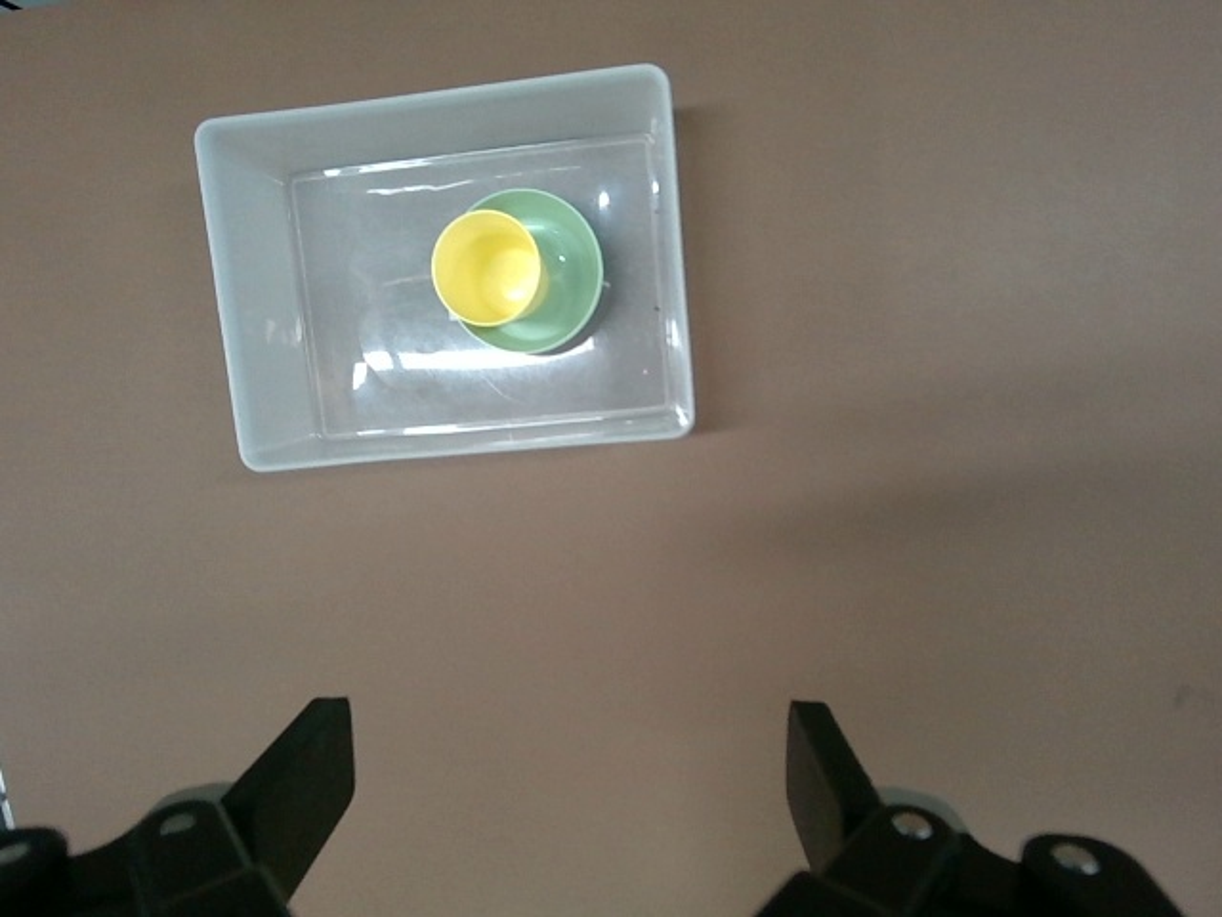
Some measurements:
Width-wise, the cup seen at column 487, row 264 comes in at 7.7 centimeters.
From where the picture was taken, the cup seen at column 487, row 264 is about 51.8 centimeters away.
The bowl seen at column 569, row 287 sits 54.1 centimeters from the camera.
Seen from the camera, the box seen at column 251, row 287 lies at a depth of 54.3 centimeters.
